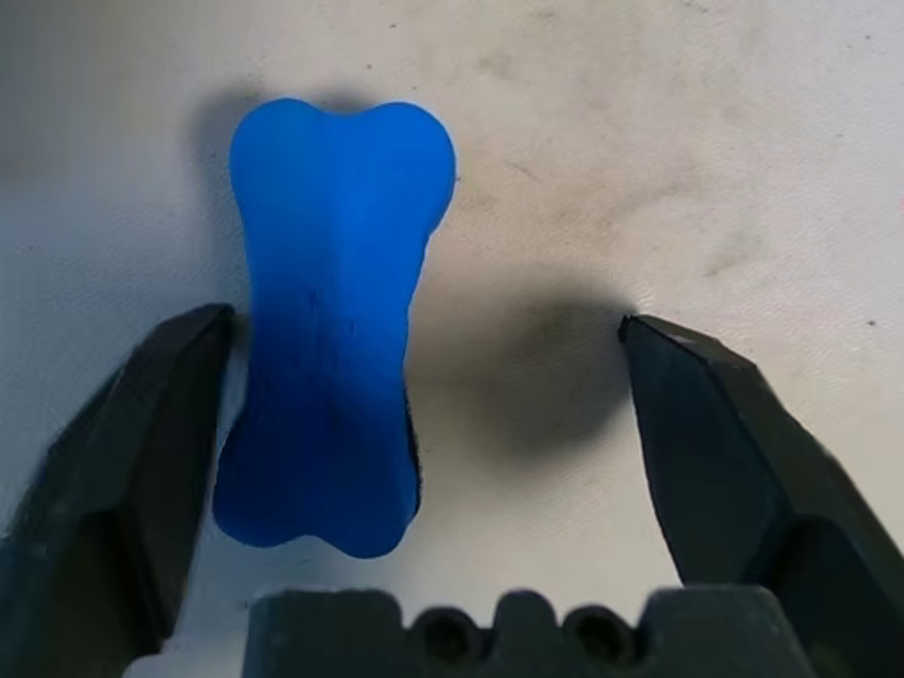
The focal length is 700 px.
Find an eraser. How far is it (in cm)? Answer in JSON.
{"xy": [333, 325], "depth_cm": 10.5}
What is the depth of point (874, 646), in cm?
6.9
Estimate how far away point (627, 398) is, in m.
0.123
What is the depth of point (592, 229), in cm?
11.7
